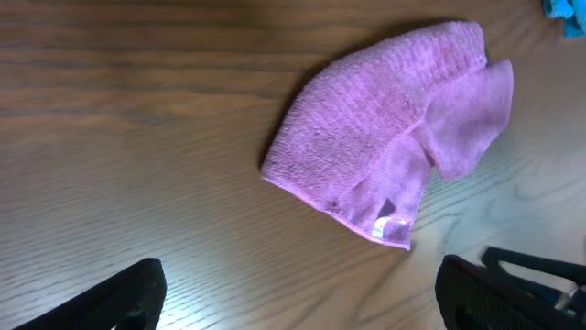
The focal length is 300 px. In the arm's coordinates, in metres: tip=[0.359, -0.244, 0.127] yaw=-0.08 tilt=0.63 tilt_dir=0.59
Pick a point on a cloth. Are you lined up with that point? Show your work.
Cloth: pixel (401, 110)
Going straight down, the gripper lands at: (200, 198)
Offset right in the image: about 0.159 m
Offset up in the image: about 0.068 m
Image right, in the arm's axes = (cos(yaw), sin(yaw)) = (cos(-0.08), sin(-0.08)) = (0.997, -0.080)
Image up, in the arm's axes = (-sin(yaw), cos(yaw)) = (0.080, 0.997)
Move = offset right * image right + offset up * image up = 0.159 * (0.997, -0.080) + 0.068 * (0.080, 0.997) = (0.164, 0.055) m
Goal = tip + move = (0.359, -0.244) + (0.164, 0.055) = (0.523, -0.189) m
Length of the move = sqrt(0.164^2 + 0.055^2) = 0.173 m
Lined up (within 0.02 m)? 0.173 >= 0.02, so no
